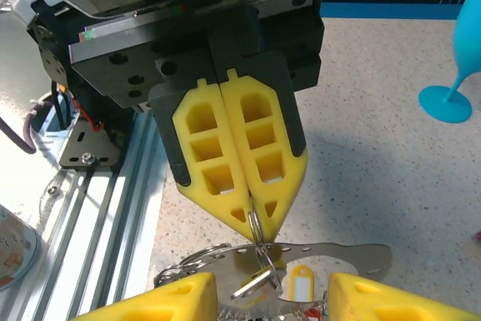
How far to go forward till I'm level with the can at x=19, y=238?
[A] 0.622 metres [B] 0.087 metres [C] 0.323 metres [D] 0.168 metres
D
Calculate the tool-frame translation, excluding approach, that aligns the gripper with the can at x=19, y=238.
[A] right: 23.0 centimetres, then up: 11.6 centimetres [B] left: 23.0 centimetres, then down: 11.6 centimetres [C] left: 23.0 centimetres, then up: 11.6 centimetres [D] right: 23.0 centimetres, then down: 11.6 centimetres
B
